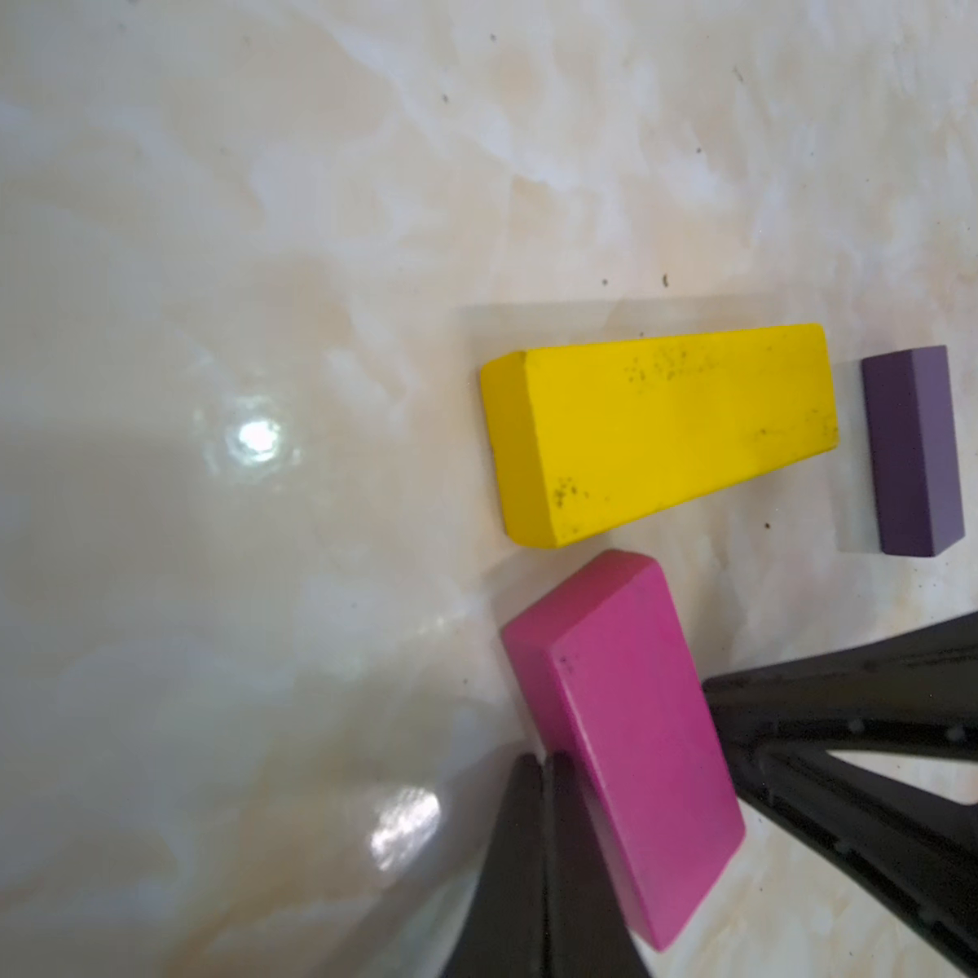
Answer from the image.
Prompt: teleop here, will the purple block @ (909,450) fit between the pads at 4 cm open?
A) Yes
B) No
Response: A) Yes

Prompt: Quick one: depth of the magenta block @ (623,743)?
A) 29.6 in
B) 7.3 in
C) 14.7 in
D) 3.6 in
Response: D) 3.6 in

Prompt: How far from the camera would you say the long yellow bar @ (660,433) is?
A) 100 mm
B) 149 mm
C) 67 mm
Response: A) 100 mm

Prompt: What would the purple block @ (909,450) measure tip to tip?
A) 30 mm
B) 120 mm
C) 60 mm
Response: C) 60 mm

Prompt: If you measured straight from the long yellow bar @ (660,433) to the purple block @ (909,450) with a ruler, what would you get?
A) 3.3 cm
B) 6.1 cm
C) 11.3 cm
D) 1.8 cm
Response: C) 11.3 cm

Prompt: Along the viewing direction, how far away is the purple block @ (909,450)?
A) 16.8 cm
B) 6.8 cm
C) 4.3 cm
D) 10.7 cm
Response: A) 16.8 cm

